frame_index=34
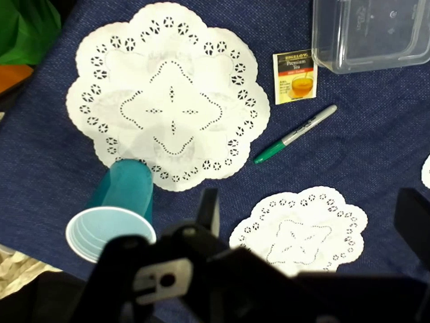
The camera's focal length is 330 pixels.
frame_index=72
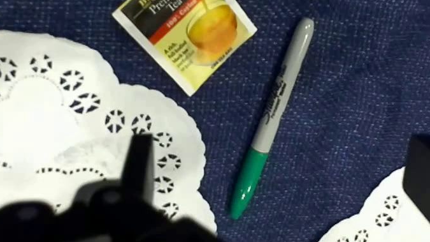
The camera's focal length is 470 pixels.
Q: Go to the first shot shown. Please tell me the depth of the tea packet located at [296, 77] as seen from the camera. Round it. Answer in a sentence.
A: It's roughly 0.40 m from the lens.
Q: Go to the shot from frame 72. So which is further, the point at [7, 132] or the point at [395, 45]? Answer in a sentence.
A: The point at [395, 45] is more distant.
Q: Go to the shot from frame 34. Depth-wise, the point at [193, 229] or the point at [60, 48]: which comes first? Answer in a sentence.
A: The point at [193, 229] is closest.
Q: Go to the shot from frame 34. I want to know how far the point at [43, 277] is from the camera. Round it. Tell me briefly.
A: 0.87 m or so.
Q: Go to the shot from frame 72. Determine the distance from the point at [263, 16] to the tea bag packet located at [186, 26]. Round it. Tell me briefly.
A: ~0.05 m
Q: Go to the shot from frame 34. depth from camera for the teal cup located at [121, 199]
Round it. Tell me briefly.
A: About 0.38 m from the camera.
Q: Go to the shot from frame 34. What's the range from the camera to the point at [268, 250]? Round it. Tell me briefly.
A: Estimated at 0.57 m.
